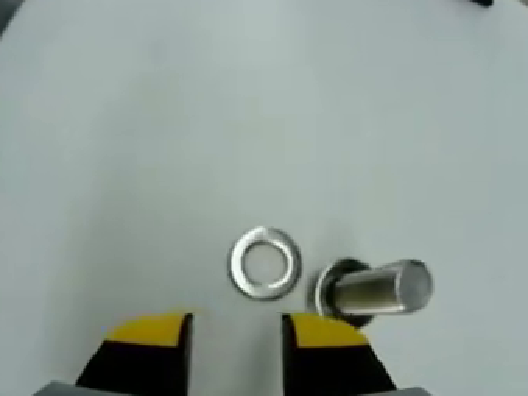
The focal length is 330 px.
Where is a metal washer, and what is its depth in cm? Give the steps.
Pixel: (264, 234)
Edges: (265, 226), (265, 300)
Size in the image = 300 − 226 = 74 px
True size ≈ 3.6 cm
Depth = focal length × true size ÷ size in the image = 330 × 3.6 ÷ 74 = 16.1 cm
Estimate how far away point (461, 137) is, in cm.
20.0
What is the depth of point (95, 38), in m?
0.205
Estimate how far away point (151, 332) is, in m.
0.087
